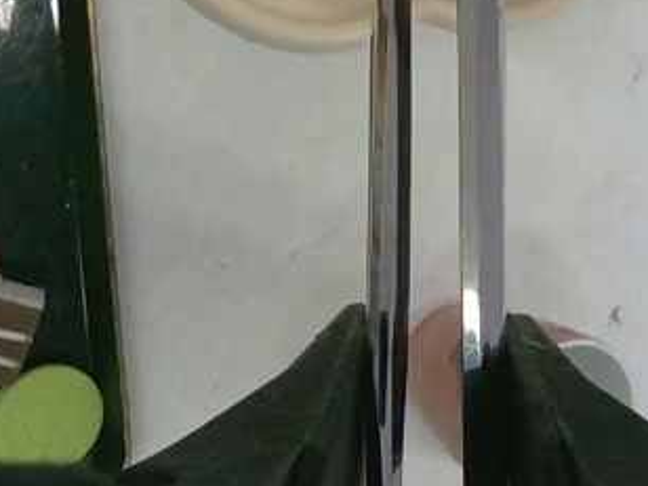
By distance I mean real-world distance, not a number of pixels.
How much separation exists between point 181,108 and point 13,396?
13.1 centimetres

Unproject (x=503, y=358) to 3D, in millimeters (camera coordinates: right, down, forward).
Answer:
(27, 17, 122)

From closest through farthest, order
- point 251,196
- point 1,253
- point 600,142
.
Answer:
point 1,253, point 251,196, point 600,142

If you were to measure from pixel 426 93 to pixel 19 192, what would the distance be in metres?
0.185

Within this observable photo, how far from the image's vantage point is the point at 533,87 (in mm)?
421

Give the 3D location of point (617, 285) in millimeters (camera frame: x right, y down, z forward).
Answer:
(174, 25, 474)

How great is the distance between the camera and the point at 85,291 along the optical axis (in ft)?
1.172

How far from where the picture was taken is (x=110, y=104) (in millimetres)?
348

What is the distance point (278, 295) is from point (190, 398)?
0.060 metres

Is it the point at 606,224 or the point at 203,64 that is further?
the point at 606,224

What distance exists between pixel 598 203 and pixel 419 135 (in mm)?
124

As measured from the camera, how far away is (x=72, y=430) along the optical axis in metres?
0.354

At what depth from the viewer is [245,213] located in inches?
14.94

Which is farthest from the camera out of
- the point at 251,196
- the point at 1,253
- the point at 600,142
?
the point at 600,142

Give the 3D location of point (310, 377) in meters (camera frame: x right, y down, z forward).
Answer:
(-0.001, 0.017, 0.106)

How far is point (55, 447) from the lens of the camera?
35.0 cm

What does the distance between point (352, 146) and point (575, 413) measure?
309 mm

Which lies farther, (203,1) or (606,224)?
(606,224)

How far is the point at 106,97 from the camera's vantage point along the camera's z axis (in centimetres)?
34.7

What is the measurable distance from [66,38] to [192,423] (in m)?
0.175

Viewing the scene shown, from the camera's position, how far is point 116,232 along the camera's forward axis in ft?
1.183

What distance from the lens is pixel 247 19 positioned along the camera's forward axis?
0.349m

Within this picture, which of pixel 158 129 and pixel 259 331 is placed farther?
pixel 259 331
